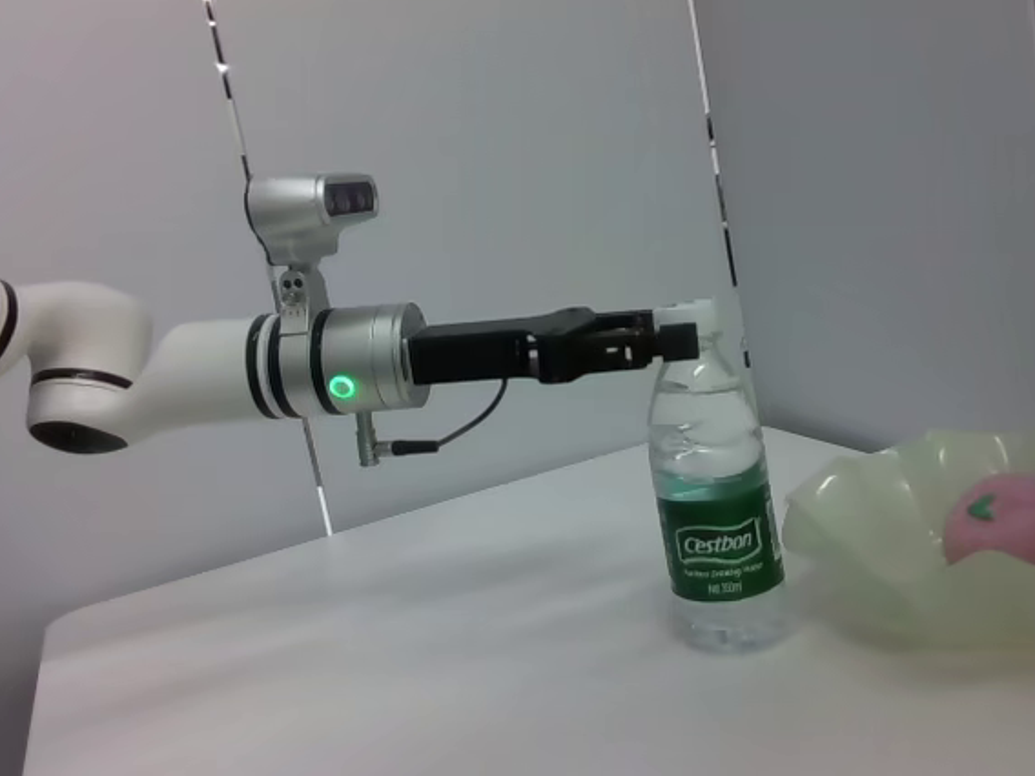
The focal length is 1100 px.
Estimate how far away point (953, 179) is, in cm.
71.3
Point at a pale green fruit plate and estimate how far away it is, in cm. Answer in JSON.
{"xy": [868, 516], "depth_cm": 63.6}
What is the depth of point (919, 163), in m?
0.742
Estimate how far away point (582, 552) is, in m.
0.757
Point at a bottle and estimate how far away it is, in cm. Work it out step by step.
Location: (706, 449)
Edges: (684, 303), (737, 650)
Span in pixels = √((737 - 684)² + (650 - 303)²) = 351 px
Real span ≈ 18.0 cm
Depth = focal length × real span / span in pixels = 1100 × 18.0 / 351 = 56.4 cm
